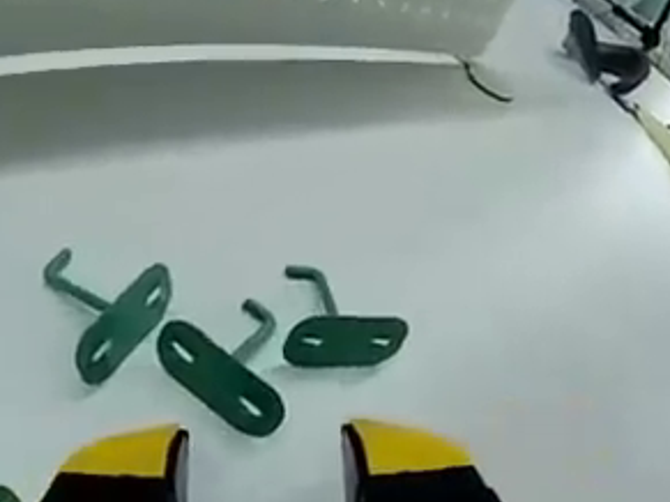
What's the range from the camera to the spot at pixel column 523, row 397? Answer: 19.6 cm, roughly.
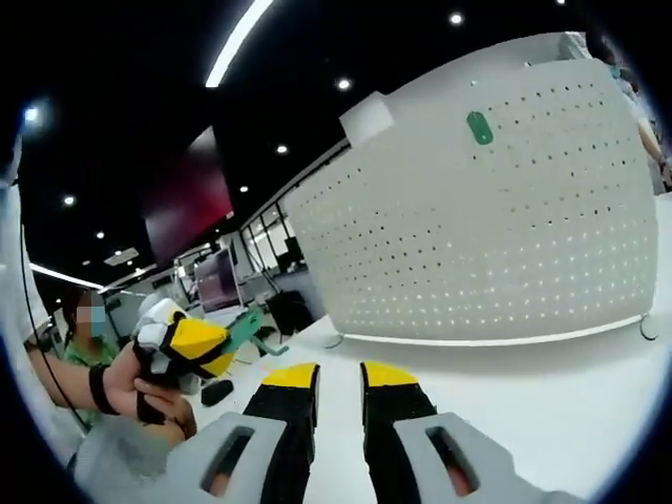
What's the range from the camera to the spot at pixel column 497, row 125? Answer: 18.1 cm, roughly.
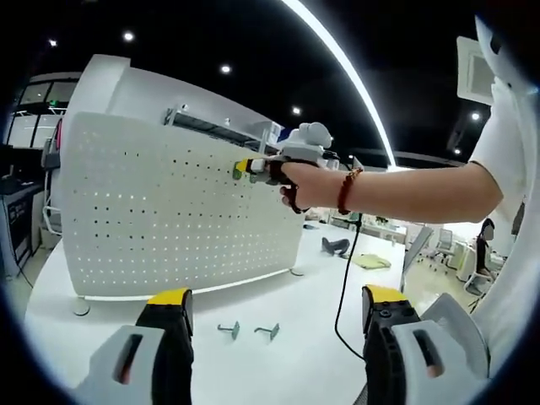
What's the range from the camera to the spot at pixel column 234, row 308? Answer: 36.5 cm, roughly.
